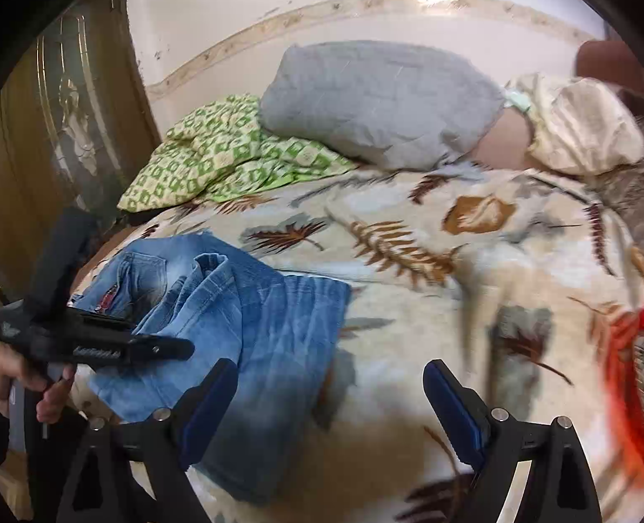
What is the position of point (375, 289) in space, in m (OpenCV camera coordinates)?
(0.052, 0.027, 0.243)

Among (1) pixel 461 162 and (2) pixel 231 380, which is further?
(1) pixel 461 162

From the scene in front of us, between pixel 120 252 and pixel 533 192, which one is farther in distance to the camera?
pixel 533 192

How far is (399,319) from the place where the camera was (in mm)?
209

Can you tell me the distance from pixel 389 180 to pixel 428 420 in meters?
0.409

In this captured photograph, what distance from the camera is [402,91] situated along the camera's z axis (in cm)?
42.1

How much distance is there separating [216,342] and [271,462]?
95mm

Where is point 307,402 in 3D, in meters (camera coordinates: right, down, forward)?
(-0.009, 0.085, 0.139)

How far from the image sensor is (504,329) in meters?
0.138

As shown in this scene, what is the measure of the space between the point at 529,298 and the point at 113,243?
87.5 cm

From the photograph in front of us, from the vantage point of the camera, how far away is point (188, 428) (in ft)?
0.194

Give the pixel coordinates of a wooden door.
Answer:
(52, 140)

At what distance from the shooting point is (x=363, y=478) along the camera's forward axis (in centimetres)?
11.2

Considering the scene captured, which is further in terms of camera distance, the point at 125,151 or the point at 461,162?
the point at 125,151

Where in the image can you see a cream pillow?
[574, 124]

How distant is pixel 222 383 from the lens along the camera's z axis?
8.9 cm

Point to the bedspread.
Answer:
[407, 328]

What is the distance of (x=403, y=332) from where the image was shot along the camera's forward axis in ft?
0.650

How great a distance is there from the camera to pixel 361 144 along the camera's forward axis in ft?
1.551

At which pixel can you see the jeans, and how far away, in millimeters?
[257, 320], 188 millimeters

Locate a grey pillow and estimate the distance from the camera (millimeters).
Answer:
(378, 103), 437 millimeters

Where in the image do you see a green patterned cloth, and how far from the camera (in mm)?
[224,161], 534 mm
